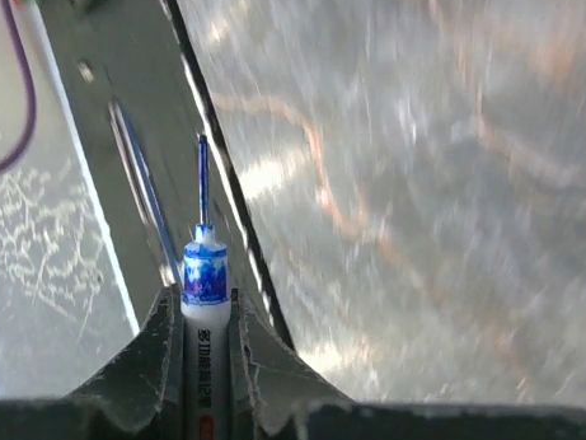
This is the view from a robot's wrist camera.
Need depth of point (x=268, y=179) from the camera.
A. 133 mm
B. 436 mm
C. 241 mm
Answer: C
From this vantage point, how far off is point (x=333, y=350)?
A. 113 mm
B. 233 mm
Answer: B
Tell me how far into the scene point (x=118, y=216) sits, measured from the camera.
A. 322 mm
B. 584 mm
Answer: A
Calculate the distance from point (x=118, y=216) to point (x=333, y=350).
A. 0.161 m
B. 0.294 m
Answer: A
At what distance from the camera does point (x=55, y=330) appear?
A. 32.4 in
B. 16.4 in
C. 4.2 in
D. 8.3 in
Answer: B
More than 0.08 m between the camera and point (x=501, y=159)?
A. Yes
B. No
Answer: A
